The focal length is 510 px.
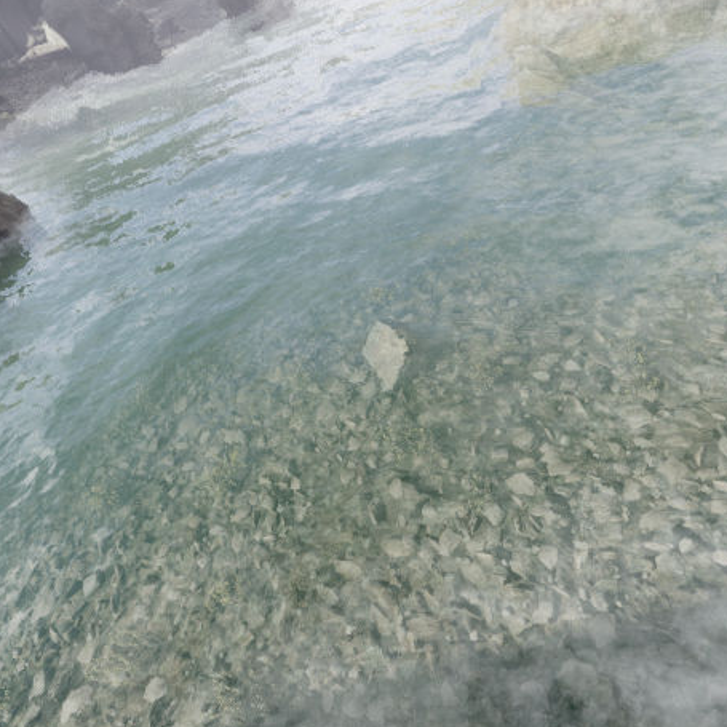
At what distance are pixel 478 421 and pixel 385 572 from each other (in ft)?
4.92

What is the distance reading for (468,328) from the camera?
5.31 metres

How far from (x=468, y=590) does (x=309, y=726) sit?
4.26ft

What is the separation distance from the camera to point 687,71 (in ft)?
25.1

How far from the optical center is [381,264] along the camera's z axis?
6845 mm

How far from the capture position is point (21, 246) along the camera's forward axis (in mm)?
9754

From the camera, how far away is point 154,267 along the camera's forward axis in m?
9.28

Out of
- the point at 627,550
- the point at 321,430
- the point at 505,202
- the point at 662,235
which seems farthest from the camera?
the point at 505,202

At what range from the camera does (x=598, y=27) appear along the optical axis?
27.8 ft

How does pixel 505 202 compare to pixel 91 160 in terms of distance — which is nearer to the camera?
pixel 505 202

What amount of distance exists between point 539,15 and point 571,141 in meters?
2.50

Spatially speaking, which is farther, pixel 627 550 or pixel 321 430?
pixel 321 430

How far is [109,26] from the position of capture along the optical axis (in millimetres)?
29950

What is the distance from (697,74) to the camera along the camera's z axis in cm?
753

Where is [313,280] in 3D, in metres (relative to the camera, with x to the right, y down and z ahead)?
(-0.68, -1.14, 7.05)

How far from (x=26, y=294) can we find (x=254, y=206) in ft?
15.0

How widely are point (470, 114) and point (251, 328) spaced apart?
23.6 feet

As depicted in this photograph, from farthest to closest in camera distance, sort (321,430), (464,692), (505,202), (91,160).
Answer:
1. (91,160)
2. (505,202)
3. (321,430)
4. (464,692)

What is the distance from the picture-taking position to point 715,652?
8.95 feet

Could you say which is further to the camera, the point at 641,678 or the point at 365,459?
the point at 365,459

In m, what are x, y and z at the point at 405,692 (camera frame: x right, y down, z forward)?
(0.25, 2.01, 3.12)

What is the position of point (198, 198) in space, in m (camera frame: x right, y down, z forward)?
(-3.71, -3.71, 11.55)

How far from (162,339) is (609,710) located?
6578mm
